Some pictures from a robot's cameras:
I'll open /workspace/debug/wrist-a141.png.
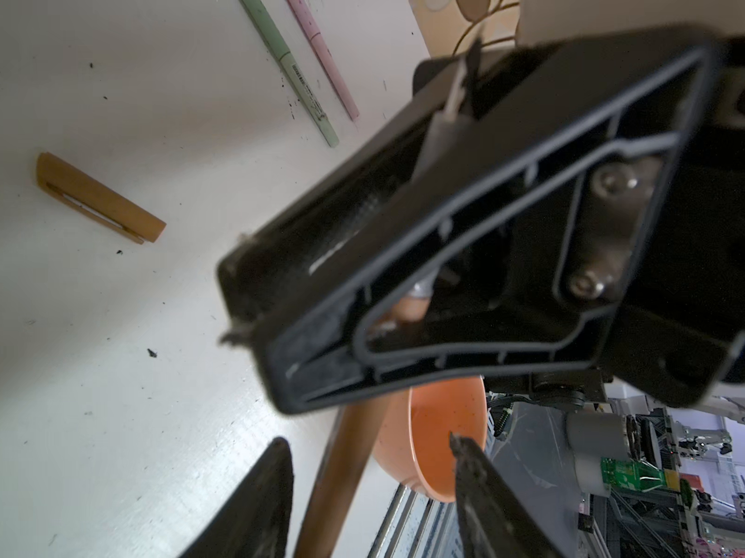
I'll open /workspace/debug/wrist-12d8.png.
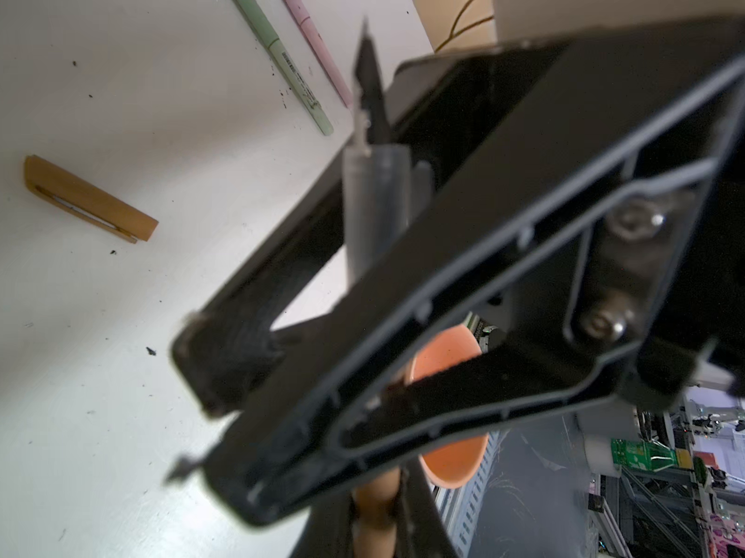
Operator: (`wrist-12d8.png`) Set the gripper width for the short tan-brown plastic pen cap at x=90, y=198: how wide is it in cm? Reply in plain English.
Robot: About 1.8 cm.
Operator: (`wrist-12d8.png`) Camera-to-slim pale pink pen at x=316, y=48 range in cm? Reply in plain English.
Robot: I'd say 30.5 cm.
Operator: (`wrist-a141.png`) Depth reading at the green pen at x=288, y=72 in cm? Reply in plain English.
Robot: I'd say 27.7 cm.
